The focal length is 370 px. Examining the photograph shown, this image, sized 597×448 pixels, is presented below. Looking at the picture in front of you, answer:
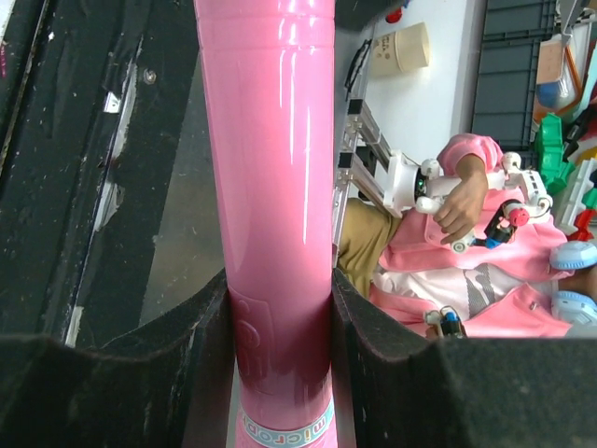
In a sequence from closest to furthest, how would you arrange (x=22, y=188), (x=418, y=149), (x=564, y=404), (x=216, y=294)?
(x=564, y=404) < (x=216, y=294) < (x=22, y=188) < (x=418, y=149)

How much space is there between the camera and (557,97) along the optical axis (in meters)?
1.90

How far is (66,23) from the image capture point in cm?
24.5

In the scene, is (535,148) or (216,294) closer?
(216,294)

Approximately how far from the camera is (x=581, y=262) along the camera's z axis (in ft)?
3.08

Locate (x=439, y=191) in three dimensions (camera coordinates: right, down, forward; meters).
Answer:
(0.348, -0.092, 0.913)

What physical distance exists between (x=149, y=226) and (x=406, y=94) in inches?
88.01

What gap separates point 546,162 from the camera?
72.92 inches

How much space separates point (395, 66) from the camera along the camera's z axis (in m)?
2.22

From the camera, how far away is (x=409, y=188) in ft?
3.03

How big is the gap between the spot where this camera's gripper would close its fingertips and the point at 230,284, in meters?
0.04

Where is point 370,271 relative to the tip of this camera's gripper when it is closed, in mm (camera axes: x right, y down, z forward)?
(205, 103, 893)

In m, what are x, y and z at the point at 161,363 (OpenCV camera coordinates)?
(-0.023, 0.022, 0.060)

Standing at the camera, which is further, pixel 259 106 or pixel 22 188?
pixel 22 188

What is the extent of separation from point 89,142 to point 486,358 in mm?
300

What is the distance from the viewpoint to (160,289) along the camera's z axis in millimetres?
340

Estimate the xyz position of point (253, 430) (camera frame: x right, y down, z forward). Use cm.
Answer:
(-1.7, 7.1, 12.7)

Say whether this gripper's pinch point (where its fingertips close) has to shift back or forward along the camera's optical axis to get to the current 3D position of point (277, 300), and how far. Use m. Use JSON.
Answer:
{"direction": "back", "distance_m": 0.048}

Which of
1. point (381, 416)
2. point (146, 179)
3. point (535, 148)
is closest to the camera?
point (381, 416)

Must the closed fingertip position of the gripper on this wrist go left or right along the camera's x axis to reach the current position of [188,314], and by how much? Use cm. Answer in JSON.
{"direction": "left", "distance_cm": 2.2}

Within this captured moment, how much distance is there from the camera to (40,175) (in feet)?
0.79

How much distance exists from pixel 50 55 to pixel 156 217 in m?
0.14

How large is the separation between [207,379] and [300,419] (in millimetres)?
46

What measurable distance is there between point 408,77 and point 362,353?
247.6cm

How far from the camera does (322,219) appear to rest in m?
0.10

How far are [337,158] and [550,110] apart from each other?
1.87m

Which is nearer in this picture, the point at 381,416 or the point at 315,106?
the point at 381,416
